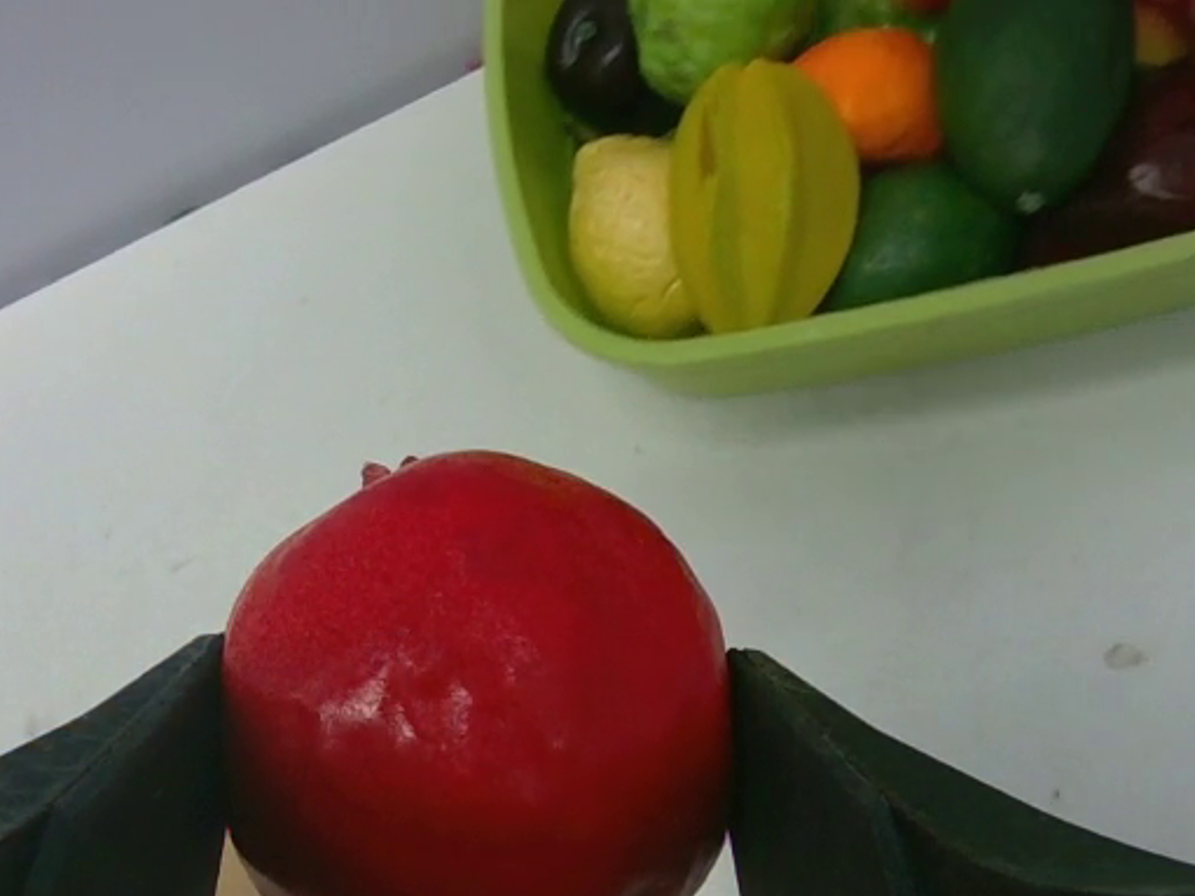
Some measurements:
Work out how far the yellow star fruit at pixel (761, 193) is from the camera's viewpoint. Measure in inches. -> Around 13.0 inches.
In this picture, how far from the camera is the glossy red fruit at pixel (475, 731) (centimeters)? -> The glossy red fruit at pixel (475, 731) sits about 11.0 centimeters away.
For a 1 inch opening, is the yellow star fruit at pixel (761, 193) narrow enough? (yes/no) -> no
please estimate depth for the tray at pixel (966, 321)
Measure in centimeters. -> Maybe 33.0 centimeters.
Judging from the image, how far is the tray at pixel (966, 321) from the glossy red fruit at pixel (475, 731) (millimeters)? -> Just about 284 millimeters.
